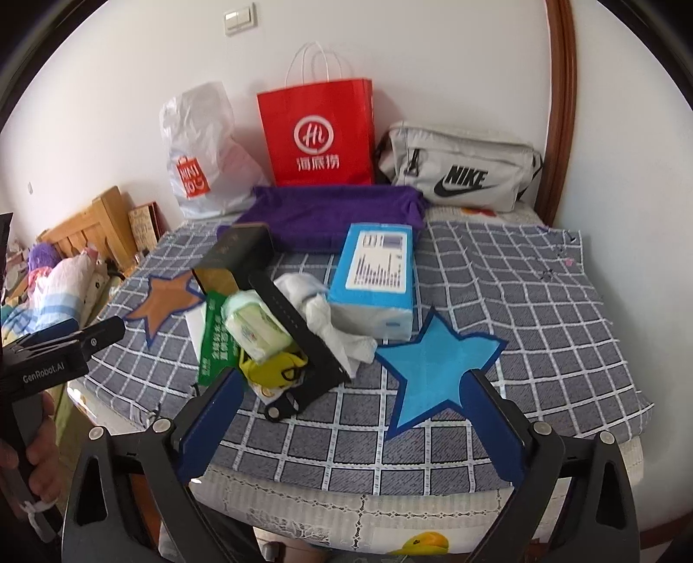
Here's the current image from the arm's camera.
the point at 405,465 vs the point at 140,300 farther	the point at 140,300
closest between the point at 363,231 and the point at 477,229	the point at 363,231
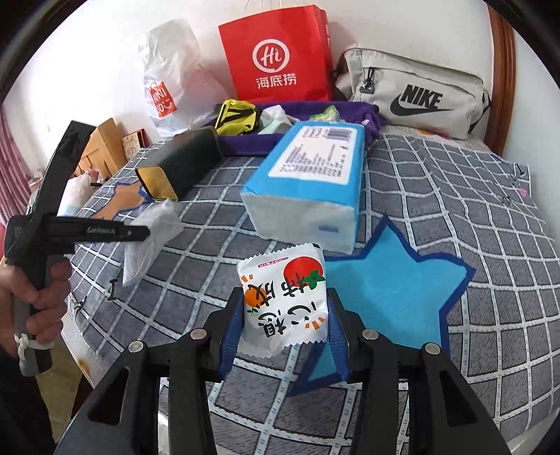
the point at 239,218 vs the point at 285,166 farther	the point at 239,218
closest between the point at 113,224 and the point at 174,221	the point at 113,224
